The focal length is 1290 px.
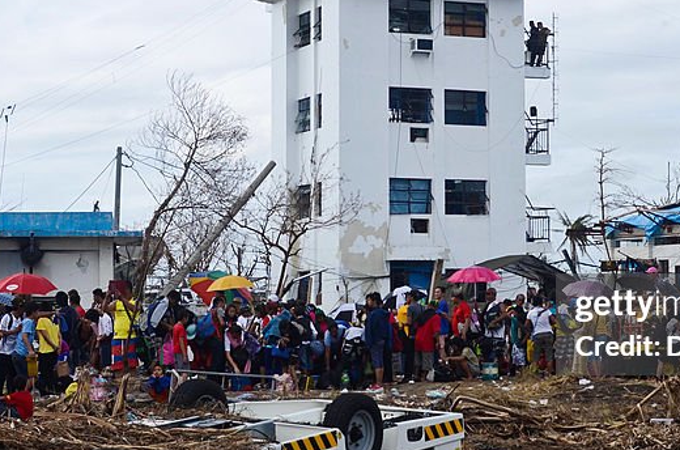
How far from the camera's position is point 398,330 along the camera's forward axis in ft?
70.3

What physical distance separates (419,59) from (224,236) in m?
8.78

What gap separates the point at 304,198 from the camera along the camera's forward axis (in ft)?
145

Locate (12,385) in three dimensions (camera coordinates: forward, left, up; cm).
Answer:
(1784, 440, -215)

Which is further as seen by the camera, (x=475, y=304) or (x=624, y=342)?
(x=475, y=304)

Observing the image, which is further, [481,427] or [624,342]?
[624,342]

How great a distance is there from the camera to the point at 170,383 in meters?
16.4

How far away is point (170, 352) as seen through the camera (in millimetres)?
19463

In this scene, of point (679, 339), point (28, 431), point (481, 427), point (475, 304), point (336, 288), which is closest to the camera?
point (28, 431)

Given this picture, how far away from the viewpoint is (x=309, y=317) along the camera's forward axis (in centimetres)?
2183

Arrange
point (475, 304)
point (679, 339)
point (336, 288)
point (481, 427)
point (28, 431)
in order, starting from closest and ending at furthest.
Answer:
1. point (28, 431)
2. point (481, 427)
3. point (679, 339)
4. point (475, 304)
5. point (336, 288)

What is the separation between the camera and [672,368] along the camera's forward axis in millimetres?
20126

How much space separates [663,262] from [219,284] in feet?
59.3

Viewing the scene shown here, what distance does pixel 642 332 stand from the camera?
67.1ft

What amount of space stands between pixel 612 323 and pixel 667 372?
1350 millimetres

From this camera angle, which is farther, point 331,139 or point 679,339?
point 331,139

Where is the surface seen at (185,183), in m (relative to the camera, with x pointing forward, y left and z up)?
(38.77, 4.59, 1.24)

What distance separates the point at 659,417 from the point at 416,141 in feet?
96.2

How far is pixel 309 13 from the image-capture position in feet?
147

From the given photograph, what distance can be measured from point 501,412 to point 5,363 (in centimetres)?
695

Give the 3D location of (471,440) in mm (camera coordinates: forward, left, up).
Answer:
(13697, -1394, -2275)

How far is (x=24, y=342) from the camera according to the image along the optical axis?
17476 millimetres

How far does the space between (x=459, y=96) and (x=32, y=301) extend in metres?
26.7
